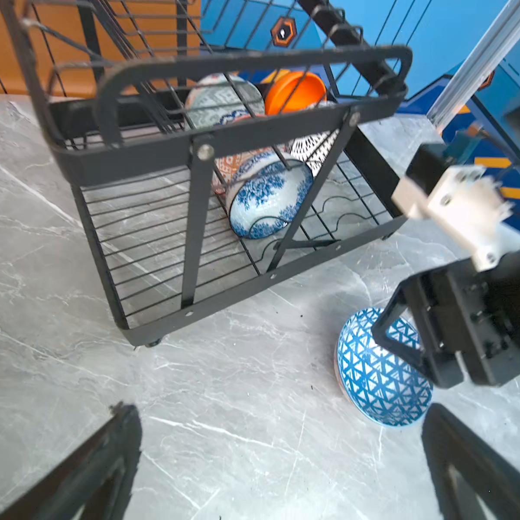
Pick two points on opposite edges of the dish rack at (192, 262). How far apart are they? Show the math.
Real size ~ 17.6 cm
Edges: (64, 176), (406, 46)
Size in the image = sqrt((406 - 64)**2 + (176 - 46)**2) = 366 px
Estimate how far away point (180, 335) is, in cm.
32.3
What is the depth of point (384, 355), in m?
0.350
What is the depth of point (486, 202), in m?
0.194
